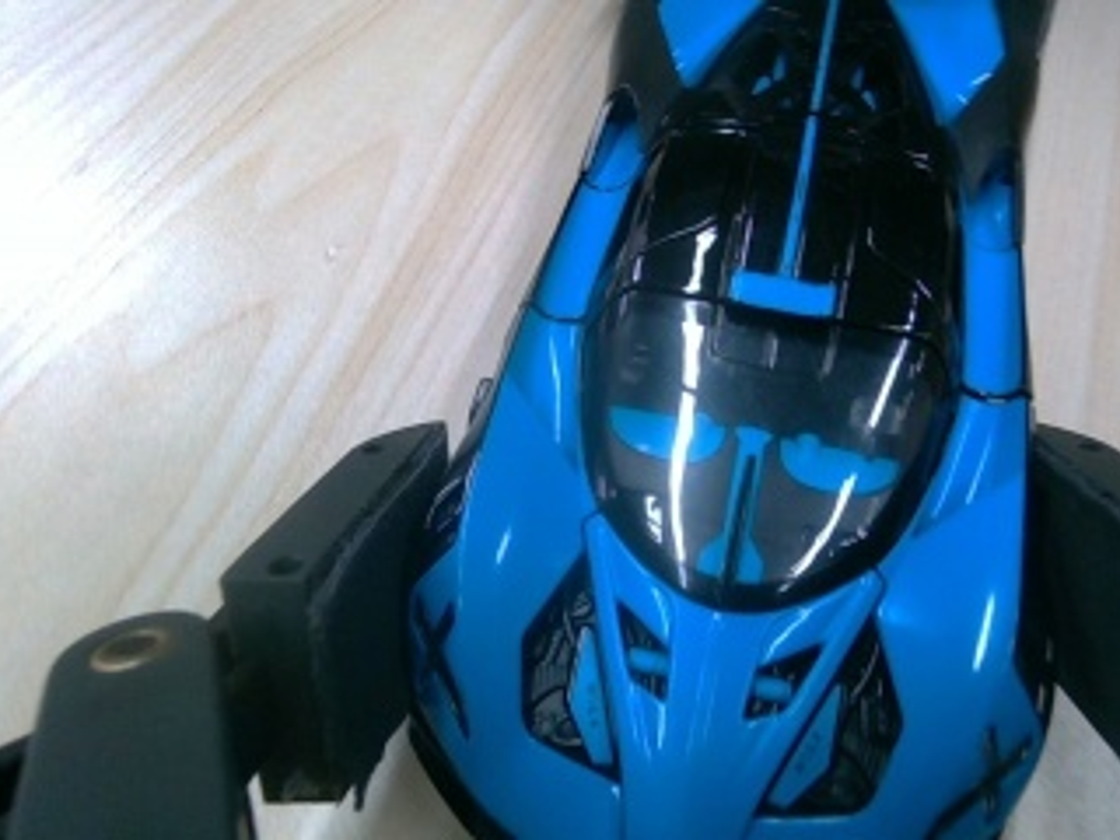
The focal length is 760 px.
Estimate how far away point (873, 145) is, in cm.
8.3
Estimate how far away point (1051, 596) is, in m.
0.078
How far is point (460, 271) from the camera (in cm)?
13.1
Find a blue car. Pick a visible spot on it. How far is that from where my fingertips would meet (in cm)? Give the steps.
Where the fingertips would meet: pixel (712, 470), depth ≈ 11.4 cm
Blue car: pixel (726, 656), depth ≈ 6.8 cm
Forward = object depth - fingertip depth = 6.8 - 11.4 = -4.6 cm
Right of the fingertips ≈ -0.3 cm
Down from the fingertips ≈ 1.4 cm
Total distance = √(forward² + right² + down²) = √((-4.6)² + (-0.3)² + 1.4²) = 4.8 cm
